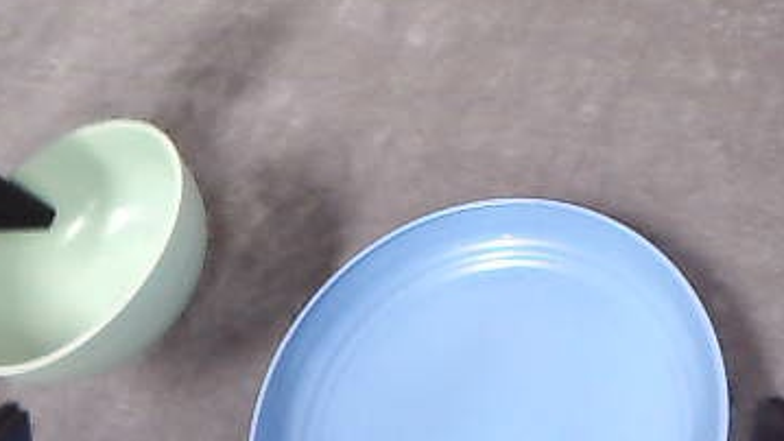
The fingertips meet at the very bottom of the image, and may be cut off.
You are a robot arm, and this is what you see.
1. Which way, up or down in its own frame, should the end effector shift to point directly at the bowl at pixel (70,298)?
It's down in the gripper's frame.
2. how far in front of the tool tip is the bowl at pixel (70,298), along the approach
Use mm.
About 353 millimeters along the axis.
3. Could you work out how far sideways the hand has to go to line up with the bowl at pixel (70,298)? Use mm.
My estimate is 166 millimeters to the left.
